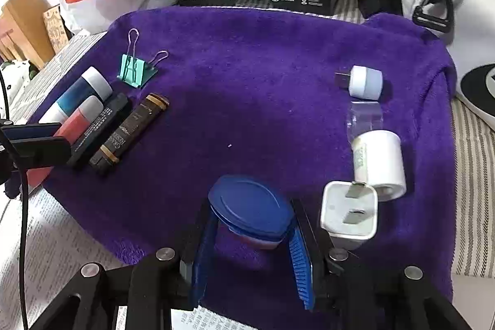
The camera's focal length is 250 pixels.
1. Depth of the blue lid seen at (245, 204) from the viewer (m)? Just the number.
0.100
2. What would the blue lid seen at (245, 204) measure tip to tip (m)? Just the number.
0.036
